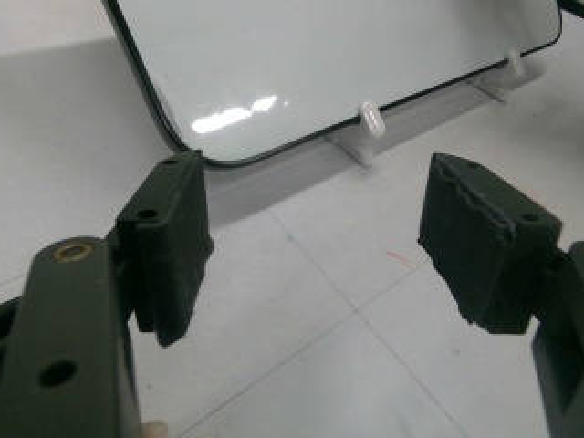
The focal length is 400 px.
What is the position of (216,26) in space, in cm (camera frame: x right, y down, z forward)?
(-3.6, -9.2, 18.8)

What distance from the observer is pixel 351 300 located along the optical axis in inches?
7.33

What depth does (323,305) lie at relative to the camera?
18.2 cm

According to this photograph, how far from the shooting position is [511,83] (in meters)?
0.360

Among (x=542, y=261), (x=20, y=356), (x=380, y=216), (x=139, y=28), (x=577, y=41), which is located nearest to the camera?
(x=20, y=356)

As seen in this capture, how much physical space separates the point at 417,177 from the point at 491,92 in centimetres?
14.8

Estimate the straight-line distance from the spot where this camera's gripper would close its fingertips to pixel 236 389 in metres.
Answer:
0.087

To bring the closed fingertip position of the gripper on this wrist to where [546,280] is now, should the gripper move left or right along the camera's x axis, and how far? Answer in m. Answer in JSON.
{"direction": "right", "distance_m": 0.046}

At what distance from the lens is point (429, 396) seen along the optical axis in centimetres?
16.2

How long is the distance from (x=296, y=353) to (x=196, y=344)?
0.041 meters

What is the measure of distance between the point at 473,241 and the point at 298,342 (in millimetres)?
99

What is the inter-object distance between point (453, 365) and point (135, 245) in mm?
150

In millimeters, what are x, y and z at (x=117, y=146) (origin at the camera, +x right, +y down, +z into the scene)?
(-100, -41, 226)

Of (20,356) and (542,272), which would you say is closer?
(20,356)

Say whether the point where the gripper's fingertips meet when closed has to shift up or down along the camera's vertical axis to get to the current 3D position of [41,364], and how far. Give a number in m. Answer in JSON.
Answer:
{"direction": "down", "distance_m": 0.024}

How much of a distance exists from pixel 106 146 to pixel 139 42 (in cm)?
7.6

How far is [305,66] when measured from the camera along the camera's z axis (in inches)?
8.33

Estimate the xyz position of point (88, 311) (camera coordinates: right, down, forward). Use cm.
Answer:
(-3.2, 1.5, 6.2)

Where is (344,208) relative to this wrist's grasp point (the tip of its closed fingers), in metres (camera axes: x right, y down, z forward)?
(0.025, -0.001, 0.117)

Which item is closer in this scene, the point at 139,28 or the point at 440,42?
the point at 139,28

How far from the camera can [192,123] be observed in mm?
179

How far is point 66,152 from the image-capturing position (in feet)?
0.710

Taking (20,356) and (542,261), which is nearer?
(20,356)

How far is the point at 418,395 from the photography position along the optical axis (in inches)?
6.38

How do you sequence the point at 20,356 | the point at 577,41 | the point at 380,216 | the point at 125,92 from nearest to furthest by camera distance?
the point at 20,356, the point at 380,216, the point at 125,92, the point at 577,41

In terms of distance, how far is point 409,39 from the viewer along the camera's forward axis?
25.4 centimetres

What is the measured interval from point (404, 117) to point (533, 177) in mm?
99
